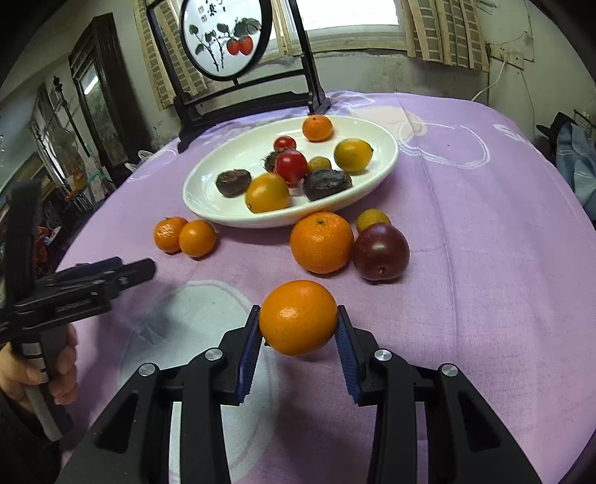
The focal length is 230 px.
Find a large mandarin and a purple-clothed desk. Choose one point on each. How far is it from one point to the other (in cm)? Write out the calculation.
Large mandarin: pixel (321, 242), depth ≈ 14.9 cm
Purple-clothed desk: pixel (484, 261), depth ≈ 13.5 cm
Difference in the image plane ≈ 13.0 cm
Depth difference = 14.9 - 13.5 = 1.4 cm
Distance = √(difference in the image plane² + depth difference²) = √(13.0² + 1.4²) = 13.1 cm
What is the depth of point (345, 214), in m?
0.202
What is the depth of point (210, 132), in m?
0.501
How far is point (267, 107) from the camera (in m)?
0.422
